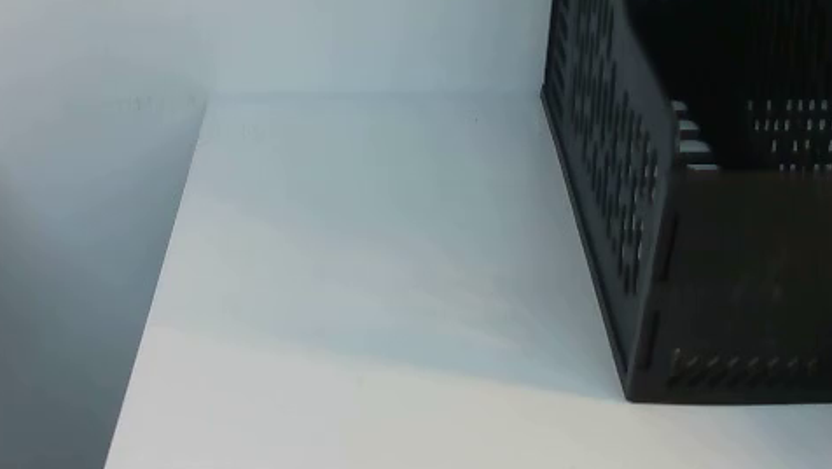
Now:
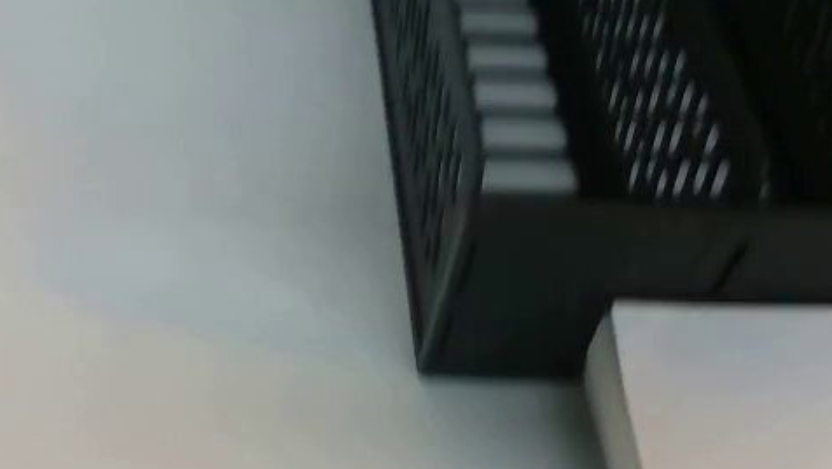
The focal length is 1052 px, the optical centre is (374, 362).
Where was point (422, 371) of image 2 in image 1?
[629, 398]
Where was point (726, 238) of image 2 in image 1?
out of view
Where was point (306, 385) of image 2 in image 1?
[515, 406]
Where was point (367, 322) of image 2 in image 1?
[571, 360]
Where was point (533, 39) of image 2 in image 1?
[710, 157]
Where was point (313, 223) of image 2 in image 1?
[513, 290]
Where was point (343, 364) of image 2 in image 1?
[550, 391]
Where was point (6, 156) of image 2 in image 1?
[241, 251]
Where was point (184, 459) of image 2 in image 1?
[402, 459]
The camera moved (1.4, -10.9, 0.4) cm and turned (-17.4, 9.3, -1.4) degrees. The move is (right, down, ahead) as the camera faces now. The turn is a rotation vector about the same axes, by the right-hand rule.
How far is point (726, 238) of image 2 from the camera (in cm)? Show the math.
Match in image 1: out of view, so can't triangulate
Depth: about 32.4 cm
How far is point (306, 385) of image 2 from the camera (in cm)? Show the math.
Match in image 1: (515, 406)
Lens distortion: small
Corrected for the turn = (515, 406) rotated by (17.4, -9.3, 1.4) degrees = (347, 82)
Shift in y = 82 - 385 = -303 px
Pixels from centre = 82 - 362 = -280 px
Depth = (focal length * move down - pixels from centre * move ahead) / shift = (1052 * (-10.9) - (-280) * 0.4) / (-303) = (-11466.8 - (-112)) / (-303) = -11354.8 / (-303) = 37.5 cm
